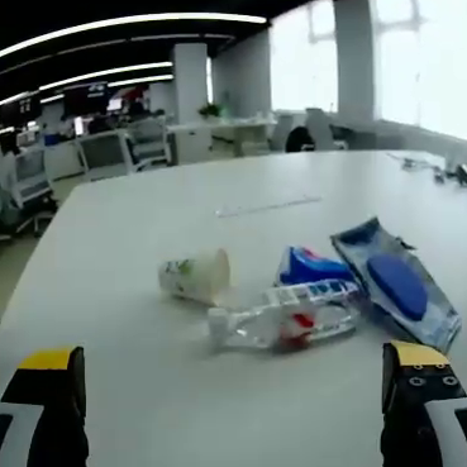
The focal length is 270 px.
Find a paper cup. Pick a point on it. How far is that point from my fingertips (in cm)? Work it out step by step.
Where the fingertips would meet: pixel (221, 338), depth ≈ 12.4 cm
Paper cup: pixel (200, 277), depth ≈ 32.6 cm
Ahead = object depth - fingertip depth = 32.6 - 12.4 = 20.2 cm
Right of the fingertips ≈ -3.0 cm
Down from the fingertips ≈ 0.2 cm
Distance = √(ahead² + right² + down²) = √(20.2² + (-3.0)² + 0.2²) = 20.4 cm
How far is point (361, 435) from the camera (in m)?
0.17
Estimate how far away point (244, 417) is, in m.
0.21
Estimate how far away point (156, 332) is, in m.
0.31
